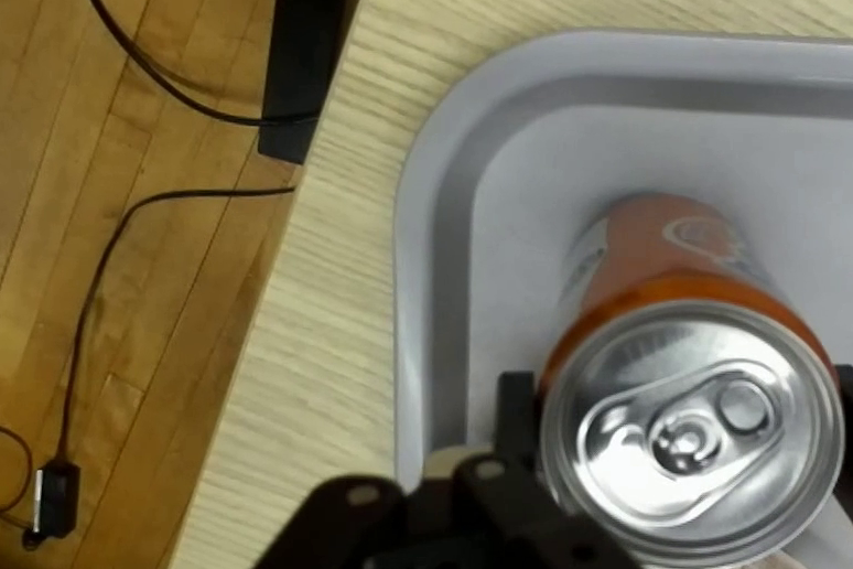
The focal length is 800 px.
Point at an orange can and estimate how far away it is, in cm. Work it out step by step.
Position in the image: (691, 433)
Endpoints: (551, 352), (842, 424)
Span in the image = √((842 - 551)² + (424 - 352)²) = 300 px
Real span ≈ 5.3 cm
Depth = focal length · real span / span in the image = 800 · 5.3 / 300 = 14.1 cm
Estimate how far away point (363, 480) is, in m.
0.119
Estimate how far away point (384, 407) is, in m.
0.269
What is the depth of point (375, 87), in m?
0.236
